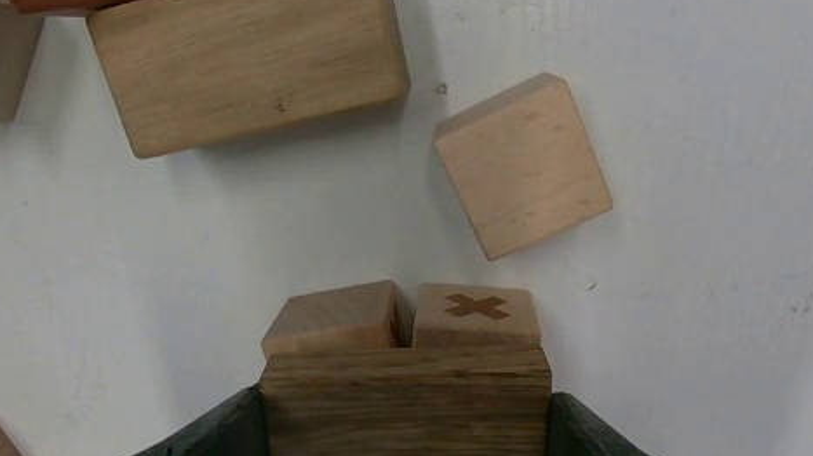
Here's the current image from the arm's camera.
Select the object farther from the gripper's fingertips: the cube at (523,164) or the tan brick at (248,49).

The tan brick.

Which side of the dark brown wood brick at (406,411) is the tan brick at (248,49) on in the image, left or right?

Left.

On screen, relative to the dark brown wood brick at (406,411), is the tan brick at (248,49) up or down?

Up.

